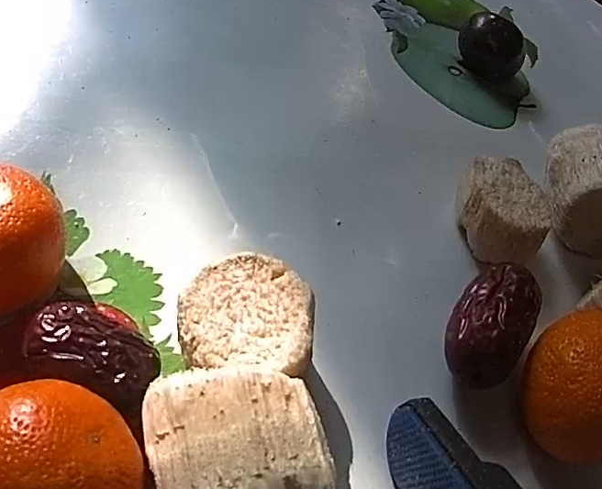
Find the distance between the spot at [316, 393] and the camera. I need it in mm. 121 millimeters
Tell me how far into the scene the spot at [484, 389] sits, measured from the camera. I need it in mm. 131 millimeters
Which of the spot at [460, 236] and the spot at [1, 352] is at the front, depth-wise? The spot at [1, 352]
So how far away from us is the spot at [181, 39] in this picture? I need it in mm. 177 millimeters
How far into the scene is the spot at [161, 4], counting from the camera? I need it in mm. 187 millimeters
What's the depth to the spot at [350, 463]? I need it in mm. 114 millimeters
